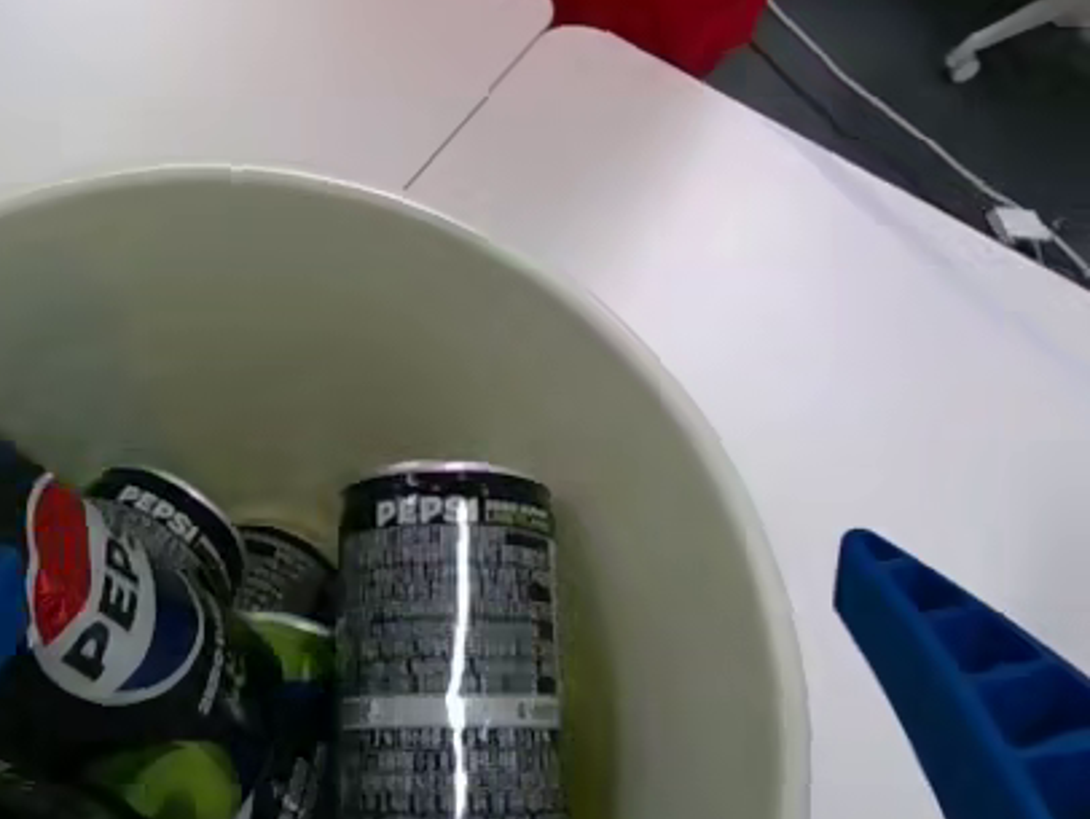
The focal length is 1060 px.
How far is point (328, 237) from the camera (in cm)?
25.1
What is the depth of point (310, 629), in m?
0.254
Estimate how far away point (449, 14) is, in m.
0.661
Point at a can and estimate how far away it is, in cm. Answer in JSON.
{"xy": [452, 801], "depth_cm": 20.9}
